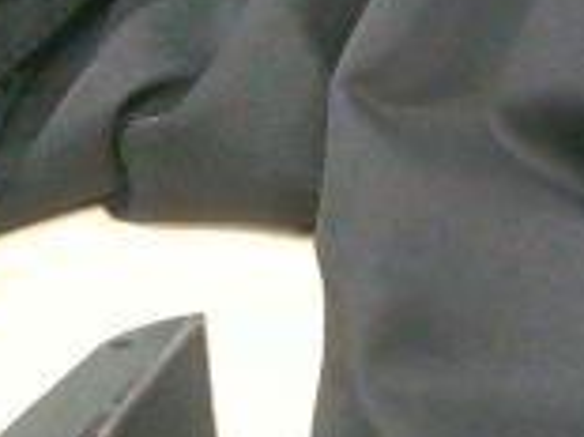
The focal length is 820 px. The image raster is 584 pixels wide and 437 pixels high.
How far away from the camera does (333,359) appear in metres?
0.10

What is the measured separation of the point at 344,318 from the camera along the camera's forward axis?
0.324 feet

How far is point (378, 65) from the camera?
0.365 feet

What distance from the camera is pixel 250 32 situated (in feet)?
0.41

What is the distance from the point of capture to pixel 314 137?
0.12m

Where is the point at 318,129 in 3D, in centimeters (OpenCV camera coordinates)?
(0.4, -1.2, 11.6)

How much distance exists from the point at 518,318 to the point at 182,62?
0.06 meters

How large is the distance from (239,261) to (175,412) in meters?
0.03

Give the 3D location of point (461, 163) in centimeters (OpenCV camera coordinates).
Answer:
(2.2, -0.7, 10.4)

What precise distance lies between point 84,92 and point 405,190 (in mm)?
50

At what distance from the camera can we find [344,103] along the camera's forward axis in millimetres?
113

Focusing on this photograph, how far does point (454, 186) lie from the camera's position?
0.10 meters

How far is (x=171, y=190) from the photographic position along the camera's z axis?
0.12 m

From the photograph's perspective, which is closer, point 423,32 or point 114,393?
point 114,393

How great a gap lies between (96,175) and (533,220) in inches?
2.41

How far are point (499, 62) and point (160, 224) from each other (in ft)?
0.17

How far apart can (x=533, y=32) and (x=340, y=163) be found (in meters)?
0.03

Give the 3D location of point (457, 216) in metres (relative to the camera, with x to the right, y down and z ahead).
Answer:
(0.021, 0.000, 0.101)

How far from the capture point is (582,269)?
9.3cm
